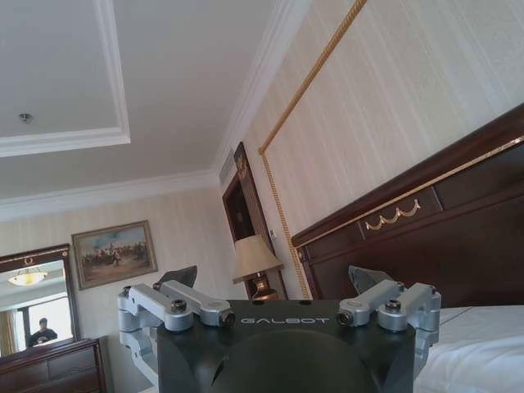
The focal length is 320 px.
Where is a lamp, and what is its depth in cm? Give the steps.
Position in the image: (255, 258)
Edges: (235, 266), (276, 268)
Span in the image = sqrt((276 - 235)**2 + (268 - 266)**2) = 41 px
True span ~ 32.9 cm
Distance from the camera = focal length * true span / span in the image = 320 * 32.9 / 41 = 256.8 cm
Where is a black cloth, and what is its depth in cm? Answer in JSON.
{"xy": [47, 333], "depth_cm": 312.5}
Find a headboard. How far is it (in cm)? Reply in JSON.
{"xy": [440, 225], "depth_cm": 119.8}
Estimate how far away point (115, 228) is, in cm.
365.5
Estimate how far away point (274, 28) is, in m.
2.116
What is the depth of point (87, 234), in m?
3.545
